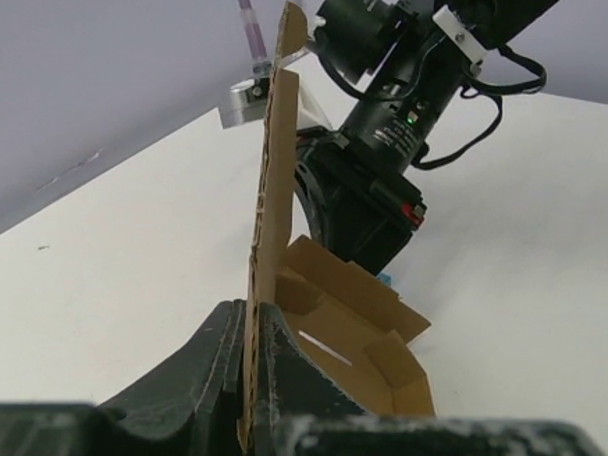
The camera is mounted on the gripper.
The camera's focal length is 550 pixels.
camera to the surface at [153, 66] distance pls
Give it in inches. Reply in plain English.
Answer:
That's 30.3 inches.
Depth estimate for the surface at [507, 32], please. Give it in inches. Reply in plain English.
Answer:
About 13.6 inches.
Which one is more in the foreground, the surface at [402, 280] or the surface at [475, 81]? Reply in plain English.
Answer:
Looks like the surface at [475, 81].
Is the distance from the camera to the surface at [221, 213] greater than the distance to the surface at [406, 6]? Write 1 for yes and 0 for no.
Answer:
1
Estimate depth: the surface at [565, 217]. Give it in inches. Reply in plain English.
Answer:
Roughly 21.0 inches.
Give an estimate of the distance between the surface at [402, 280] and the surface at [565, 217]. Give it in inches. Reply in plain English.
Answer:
7.0 inches or so.
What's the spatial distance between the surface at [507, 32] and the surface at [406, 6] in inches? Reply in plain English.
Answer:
That's roughly 2.9 inches.
